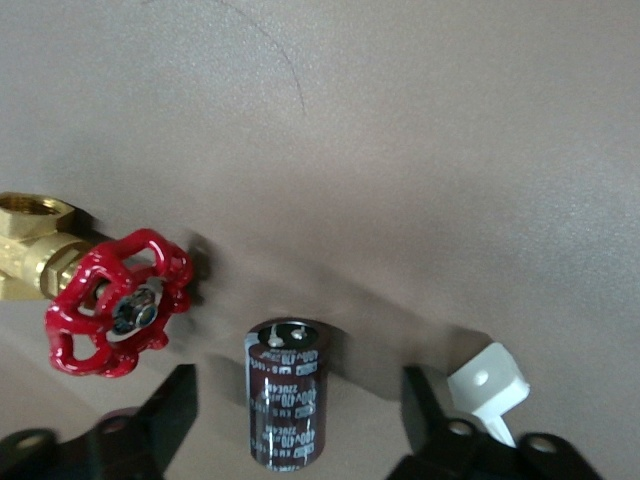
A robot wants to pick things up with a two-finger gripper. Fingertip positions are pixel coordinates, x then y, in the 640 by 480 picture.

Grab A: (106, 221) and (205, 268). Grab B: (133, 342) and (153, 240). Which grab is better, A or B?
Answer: A

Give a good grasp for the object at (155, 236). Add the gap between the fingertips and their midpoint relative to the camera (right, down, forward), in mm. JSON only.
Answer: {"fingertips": [[129, 376], [159, 197]], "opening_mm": 70, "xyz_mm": [-62, 17, 134]}

